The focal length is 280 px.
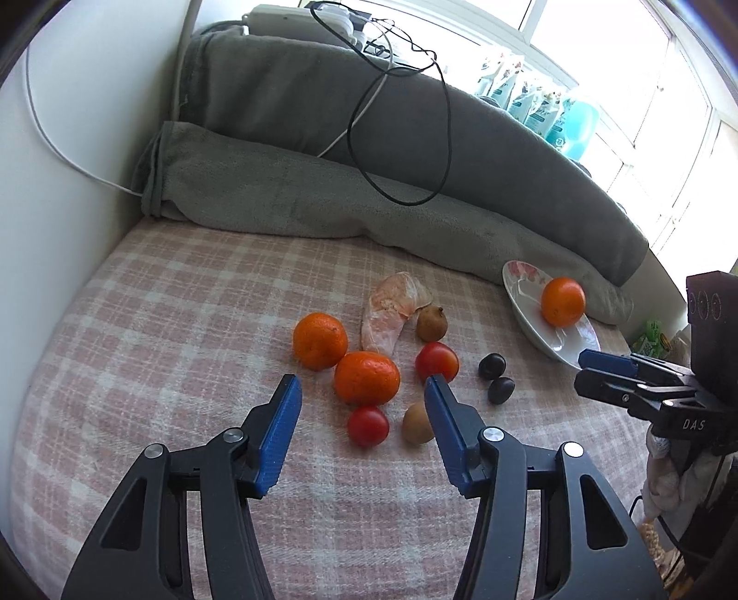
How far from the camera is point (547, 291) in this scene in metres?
0.303

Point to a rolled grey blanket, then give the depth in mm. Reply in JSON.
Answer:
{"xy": [323, 203], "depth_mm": 266}

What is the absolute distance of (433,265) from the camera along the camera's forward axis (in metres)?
0.325

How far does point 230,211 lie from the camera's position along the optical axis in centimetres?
24.7

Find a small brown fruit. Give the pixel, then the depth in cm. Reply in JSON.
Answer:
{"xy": [418, 423], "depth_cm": 16.2}

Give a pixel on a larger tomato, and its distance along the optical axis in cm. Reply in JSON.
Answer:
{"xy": [436, 363], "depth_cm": 19.4}

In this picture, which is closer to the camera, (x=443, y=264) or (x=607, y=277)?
(x=443, y=264)

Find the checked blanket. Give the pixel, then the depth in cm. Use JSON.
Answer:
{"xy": [185, 323], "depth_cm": 17.3}

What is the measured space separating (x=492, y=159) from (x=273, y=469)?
0.353 metres

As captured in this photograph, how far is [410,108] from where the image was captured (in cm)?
24.1

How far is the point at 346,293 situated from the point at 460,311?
121 millimetres

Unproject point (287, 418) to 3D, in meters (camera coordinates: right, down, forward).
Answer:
(-0.028, 0.040, 0.095)

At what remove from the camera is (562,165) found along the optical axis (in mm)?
274

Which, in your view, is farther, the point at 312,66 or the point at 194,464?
the point at 312,66

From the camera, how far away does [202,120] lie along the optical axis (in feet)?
0.739

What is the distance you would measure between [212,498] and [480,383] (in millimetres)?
222

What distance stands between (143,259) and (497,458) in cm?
27.9

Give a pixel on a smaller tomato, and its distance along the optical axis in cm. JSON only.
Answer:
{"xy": [368, 426], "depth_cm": 15.2}

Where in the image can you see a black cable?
[444, 120]

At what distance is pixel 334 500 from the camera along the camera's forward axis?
128 millimetres

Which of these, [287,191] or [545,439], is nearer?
[545,439]

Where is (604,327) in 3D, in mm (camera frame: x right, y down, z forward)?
(473, 39, 408)

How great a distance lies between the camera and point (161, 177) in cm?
20.0
